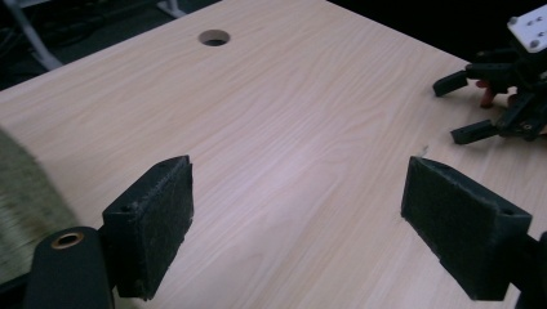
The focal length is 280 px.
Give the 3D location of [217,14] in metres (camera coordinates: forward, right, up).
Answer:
(0.486, -0.098, 0.244)

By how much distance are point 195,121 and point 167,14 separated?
1744 millimetres

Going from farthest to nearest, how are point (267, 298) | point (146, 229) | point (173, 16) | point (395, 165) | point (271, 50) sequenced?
1. point (173, 16)
2. point (271, 50)
3. point (395, 165)
4. point (267, 298)
5. point (146, 229)

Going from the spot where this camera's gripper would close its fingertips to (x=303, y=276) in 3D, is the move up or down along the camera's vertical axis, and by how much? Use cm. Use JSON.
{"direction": "down", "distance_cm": 9.5}

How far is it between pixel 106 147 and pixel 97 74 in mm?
135

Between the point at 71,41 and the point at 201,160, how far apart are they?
1.72 m

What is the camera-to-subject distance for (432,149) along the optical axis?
1.087 ft

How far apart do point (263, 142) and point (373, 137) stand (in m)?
0.13

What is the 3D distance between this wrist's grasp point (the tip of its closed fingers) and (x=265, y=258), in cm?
15.3

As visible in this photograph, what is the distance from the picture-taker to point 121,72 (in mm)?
375

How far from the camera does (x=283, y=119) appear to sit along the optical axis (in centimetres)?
34.4

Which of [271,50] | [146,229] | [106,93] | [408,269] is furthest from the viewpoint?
[271,50]

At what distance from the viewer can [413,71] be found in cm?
42.6

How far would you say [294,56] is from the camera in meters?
0.43

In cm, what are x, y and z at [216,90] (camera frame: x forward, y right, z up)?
(36.6, -7.5, 8.4)

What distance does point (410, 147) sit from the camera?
33.1cm

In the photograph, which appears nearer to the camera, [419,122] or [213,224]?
[213,224]

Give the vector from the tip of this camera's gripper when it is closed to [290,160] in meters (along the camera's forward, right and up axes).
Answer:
(0.193, 0.009, 0.001)

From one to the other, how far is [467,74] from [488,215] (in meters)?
0.38

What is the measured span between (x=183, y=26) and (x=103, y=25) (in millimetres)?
1556

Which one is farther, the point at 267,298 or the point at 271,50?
the point at 271,50

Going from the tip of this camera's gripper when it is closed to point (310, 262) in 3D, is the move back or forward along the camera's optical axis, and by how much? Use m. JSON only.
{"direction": "forward", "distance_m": 0.129}

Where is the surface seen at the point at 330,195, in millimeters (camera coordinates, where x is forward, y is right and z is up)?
(283, 58, -41)

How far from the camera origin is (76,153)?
0.29m

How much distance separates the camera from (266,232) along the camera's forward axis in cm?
25.5

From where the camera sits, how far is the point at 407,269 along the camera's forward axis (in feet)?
0.80

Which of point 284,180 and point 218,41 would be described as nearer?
point 284,180
